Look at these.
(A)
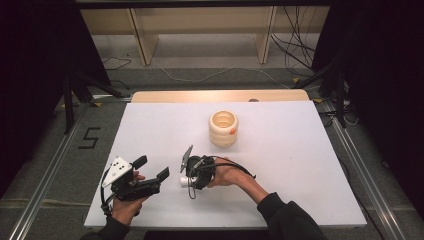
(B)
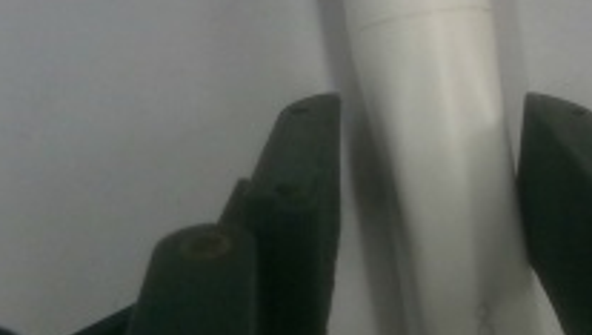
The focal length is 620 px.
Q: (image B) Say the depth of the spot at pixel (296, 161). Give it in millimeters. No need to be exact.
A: 77 mm
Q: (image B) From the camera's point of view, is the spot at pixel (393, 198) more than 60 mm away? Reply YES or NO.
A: YES
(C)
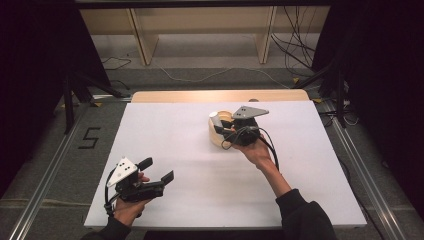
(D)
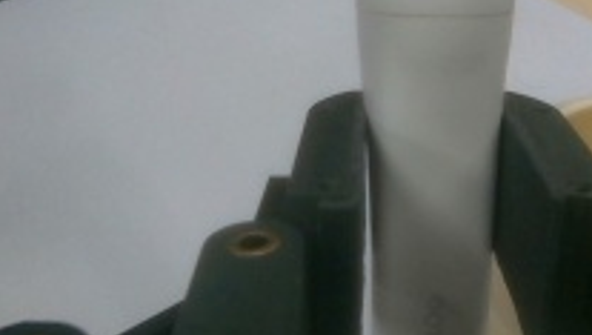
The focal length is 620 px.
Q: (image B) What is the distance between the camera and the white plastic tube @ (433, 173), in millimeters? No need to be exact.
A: 94 mm
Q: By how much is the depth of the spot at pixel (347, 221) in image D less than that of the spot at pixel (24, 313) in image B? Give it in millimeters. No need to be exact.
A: 54 mm
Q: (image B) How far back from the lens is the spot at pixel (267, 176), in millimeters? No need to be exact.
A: 75 mm
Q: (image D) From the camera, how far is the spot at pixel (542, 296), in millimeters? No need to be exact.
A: 72 mm
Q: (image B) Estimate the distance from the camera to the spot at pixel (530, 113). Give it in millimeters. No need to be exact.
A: 83 mm
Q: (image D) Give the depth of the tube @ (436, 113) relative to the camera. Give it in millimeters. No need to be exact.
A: 76 mm
